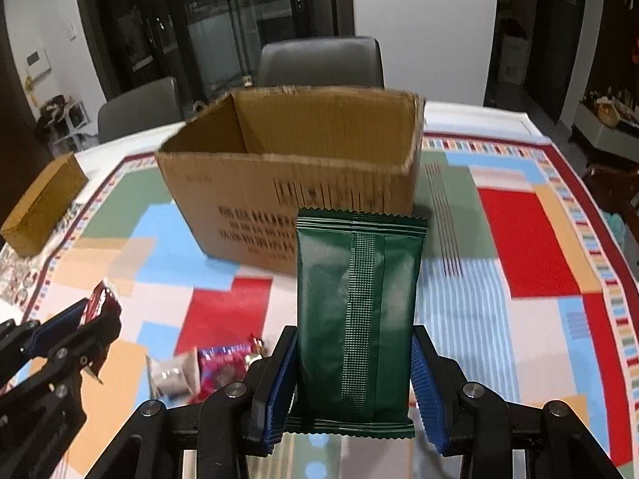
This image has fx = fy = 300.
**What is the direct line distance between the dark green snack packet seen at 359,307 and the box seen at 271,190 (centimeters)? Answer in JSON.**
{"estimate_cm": 14.1}

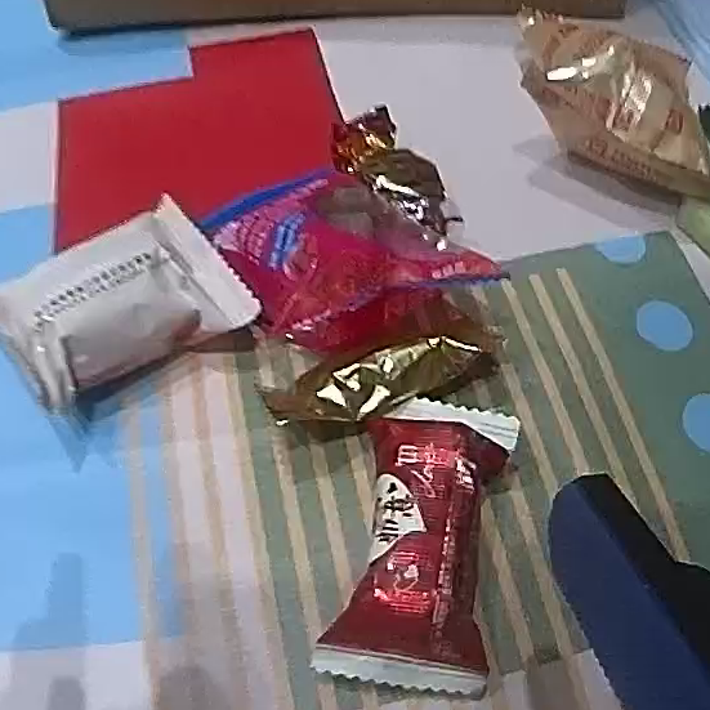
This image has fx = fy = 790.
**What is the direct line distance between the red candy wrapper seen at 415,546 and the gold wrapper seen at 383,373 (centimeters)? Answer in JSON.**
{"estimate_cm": 4.2}

